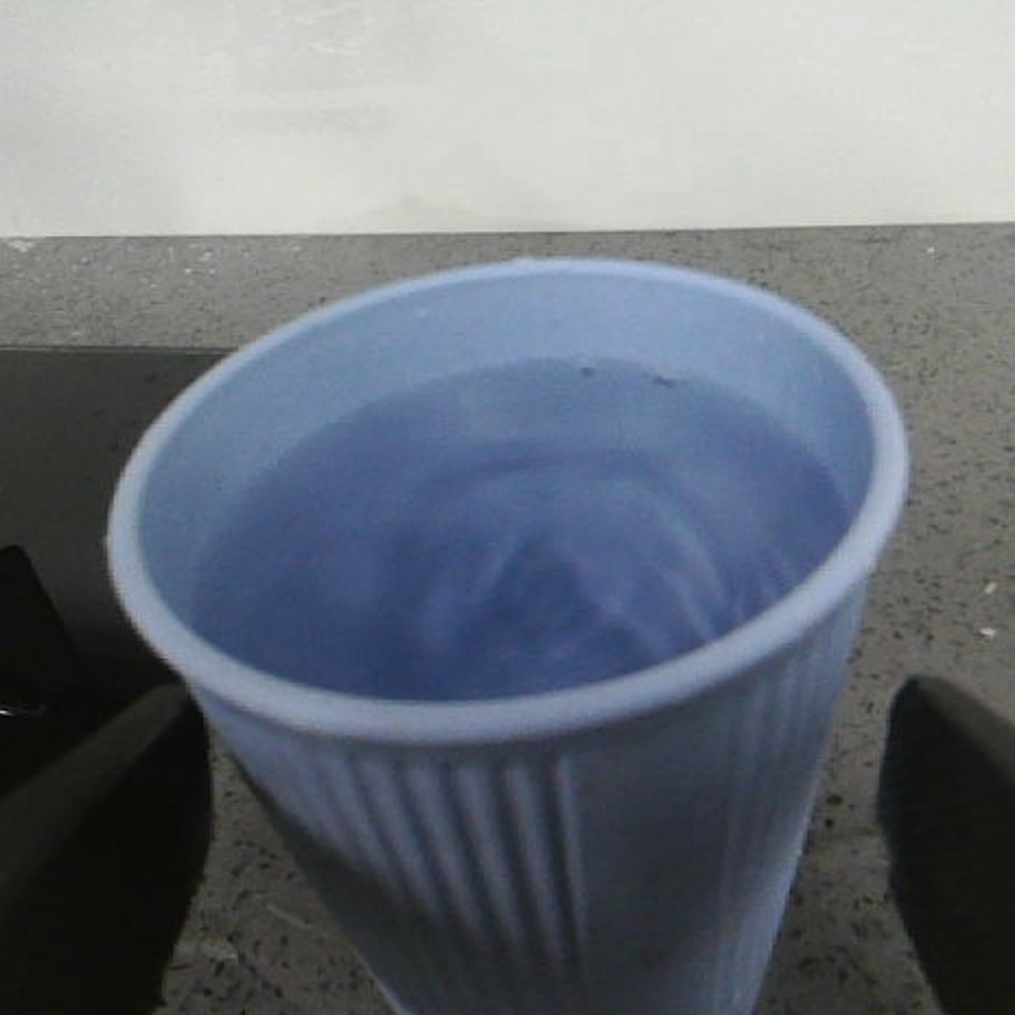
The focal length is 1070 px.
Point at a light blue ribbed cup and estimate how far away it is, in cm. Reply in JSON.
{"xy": [580, 849], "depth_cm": 9.4}
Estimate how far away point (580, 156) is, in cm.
39.5
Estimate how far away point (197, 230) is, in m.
0.440
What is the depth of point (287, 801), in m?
0.100
